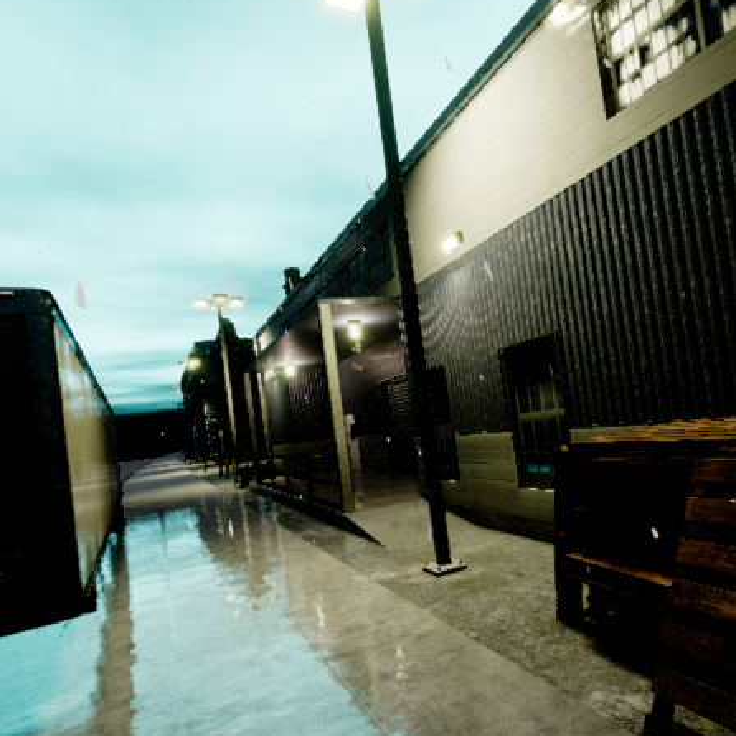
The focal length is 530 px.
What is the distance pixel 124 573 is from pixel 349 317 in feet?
25.9

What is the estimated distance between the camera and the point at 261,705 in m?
4.19

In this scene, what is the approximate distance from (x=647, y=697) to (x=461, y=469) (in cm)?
717

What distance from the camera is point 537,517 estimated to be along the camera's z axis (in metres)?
8.63

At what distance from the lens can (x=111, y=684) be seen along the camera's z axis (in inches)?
201

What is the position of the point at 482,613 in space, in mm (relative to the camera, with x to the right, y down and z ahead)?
(1351, 2867, 5905)

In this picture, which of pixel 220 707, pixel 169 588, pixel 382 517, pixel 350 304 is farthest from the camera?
pixel 350 304

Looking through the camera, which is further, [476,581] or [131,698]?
[476,581]

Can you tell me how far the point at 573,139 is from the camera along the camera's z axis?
7.40 meters

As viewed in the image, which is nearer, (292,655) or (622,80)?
(292,655)

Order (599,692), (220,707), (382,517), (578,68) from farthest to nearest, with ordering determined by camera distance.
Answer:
1. (382,517)
2. (578,68)
3. (220,707)
4. (599,692)

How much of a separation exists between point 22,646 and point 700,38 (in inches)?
417

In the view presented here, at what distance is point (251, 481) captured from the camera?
79.8 ft

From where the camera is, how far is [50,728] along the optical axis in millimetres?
4428

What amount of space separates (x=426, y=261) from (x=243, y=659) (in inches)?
342

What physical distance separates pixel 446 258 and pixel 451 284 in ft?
1.87

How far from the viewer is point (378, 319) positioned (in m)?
15.2

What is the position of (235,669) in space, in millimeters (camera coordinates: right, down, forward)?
(-1234, 2847, 4972)

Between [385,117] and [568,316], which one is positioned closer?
[568,316]

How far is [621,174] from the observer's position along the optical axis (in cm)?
665

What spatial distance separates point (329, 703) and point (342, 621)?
5.69ft

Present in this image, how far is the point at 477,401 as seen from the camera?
33.2 ft

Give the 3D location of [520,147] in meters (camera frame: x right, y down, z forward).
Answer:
(2.48, -3.52, 8.48)
